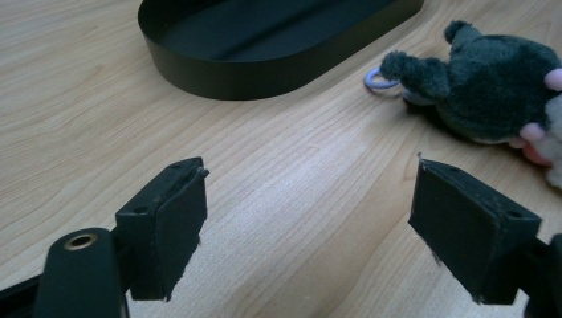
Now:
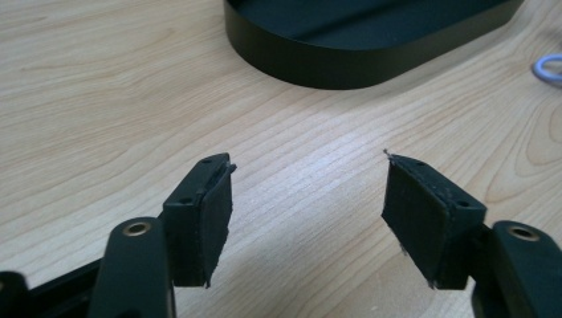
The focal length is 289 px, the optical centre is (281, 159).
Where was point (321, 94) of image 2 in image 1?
[248, 105]
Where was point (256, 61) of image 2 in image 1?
[182, 84]
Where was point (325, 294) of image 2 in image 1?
[258, 293]
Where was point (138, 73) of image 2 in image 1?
[68, 114]
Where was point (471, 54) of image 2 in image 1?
[387, 45]
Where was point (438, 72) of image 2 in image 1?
[357, 66]
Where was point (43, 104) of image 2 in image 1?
out of view
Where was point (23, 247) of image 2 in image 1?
out of view
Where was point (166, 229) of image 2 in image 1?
on the gripper
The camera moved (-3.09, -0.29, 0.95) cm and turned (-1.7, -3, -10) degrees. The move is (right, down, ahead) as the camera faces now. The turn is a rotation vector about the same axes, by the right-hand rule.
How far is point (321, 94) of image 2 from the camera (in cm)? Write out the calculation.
Match in image 1: (248, 105)
Lens distortion: small
With the camera's turn undone = (248, 105) rotated by (1.7, 3, 10) degrees = (274, 93)
Parallax in x = 274 − 321 = -47 px
Pixels from centre = 274 − 281 = -7 px
Depth = (focal length × move right − pixels from centre × move ahead) ÷ parallax = (289 × (-3.09) − (-7) × 0.95) ÷ (-47) = (-893.01 − (-6.65)) ÷ (-47) = -886.36 ÷ (-47) = 18.9 cm
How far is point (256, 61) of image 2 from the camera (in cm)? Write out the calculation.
Match in image 1: (182, 84)
Lens distortion: small
With the camera's turn undone = (182, 84) rotated by (1.7, 3, 10) degrees = (213, 61)
Parallax in x = 213 − 256 = -43 px
Pixels from centre = 213 − 281 = -68 px
Depth = (focal length × move right − pixels from centre × move ahead) ÷ parallax = (289 × (-3.09) − (-68) × 0.95) ÷ (-43) = (-893.01 − (-64.6)) ÷ (-43) = -828.41 ÷ (-43) = 19.3 cm
